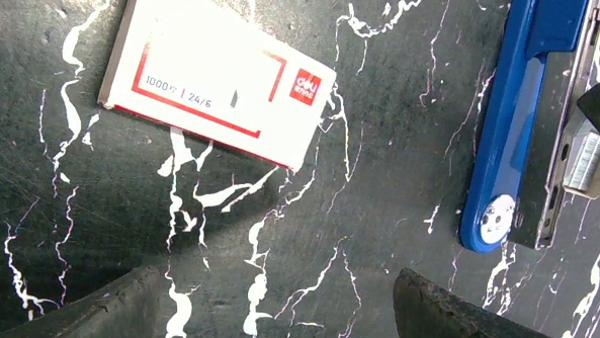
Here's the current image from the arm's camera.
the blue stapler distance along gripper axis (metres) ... 0.115
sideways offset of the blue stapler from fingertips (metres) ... right: 0.122
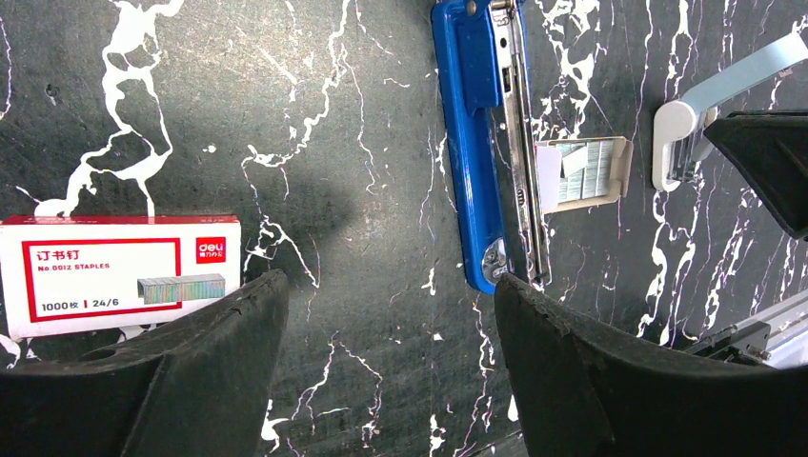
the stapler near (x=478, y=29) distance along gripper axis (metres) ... 0.093
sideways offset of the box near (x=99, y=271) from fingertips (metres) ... left: 0.095
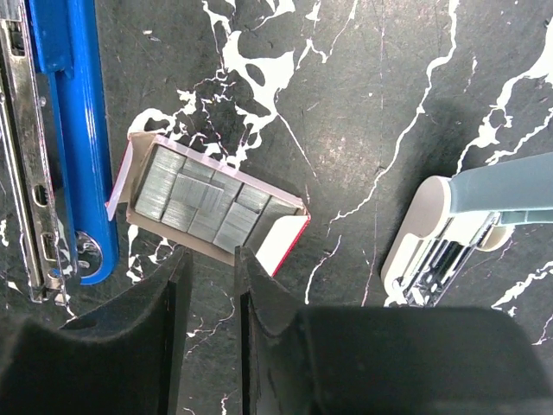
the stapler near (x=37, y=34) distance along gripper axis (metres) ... 0.034
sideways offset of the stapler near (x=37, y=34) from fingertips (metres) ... left: 0.051
